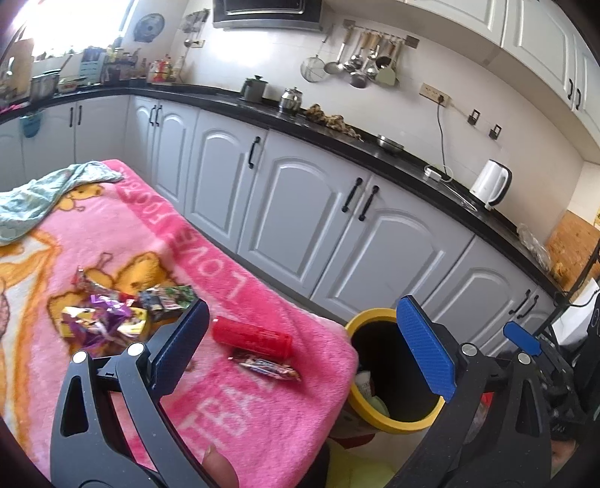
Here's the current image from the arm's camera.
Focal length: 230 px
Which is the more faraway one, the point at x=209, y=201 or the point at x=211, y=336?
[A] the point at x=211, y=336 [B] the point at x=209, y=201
[B]
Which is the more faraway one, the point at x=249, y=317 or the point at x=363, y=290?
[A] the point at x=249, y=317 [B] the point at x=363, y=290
[B]
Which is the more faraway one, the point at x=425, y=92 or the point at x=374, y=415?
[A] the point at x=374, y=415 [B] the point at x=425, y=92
[B]
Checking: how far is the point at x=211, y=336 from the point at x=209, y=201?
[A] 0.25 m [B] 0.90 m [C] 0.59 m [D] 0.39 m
[B]
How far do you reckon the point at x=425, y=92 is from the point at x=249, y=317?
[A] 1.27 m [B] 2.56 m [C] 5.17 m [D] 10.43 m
[A]
